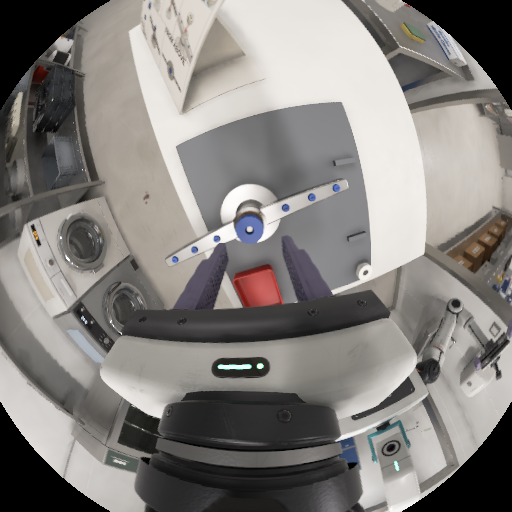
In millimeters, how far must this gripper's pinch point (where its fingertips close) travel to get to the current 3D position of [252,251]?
173

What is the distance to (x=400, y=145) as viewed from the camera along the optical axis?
0.904 feet

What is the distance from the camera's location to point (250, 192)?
317 millimetres

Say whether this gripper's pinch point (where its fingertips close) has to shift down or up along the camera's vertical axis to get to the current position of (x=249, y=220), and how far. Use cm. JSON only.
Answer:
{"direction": "up", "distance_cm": 3.8}

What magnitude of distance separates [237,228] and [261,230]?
1.27 inches

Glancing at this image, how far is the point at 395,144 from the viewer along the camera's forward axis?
27.7cm

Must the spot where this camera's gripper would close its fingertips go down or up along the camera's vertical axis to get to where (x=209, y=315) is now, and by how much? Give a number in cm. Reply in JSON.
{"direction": "down", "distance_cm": 3.6}

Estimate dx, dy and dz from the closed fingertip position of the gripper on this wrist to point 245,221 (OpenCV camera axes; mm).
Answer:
(-12, -37, 23)

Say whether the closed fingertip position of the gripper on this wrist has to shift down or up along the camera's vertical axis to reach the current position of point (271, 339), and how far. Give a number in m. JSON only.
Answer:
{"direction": "down", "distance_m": 0.040}

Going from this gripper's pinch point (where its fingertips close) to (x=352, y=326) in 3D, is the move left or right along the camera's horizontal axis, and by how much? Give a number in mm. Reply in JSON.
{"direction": "right", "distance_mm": 41}

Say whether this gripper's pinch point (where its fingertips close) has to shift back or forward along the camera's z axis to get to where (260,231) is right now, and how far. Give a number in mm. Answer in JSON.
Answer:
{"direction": "forward", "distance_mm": 29}

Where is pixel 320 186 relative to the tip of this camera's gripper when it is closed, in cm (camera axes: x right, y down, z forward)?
(10.2, -10.0, 4.2)

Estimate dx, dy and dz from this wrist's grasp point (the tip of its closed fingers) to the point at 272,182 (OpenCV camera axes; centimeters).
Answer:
(3.4, -13.3, 11.2)

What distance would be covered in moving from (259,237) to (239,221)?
0.035 m

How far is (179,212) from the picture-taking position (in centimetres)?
123.0

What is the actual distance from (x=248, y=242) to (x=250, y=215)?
0.122ft

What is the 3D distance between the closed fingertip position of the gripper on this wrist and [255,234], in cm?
3.7

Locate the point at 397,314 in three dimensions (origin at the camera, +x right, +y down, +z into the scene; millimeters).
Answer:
(1687, 698, 1562)

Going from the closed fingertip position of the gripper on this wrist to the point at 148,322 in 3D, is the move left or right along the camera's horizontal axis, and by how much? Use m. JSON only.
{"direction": "left", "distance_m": 0.051}

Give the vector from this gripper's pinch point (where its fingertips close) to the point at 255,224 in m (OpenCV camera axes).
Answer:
(0.001, -0.033, 0.025)
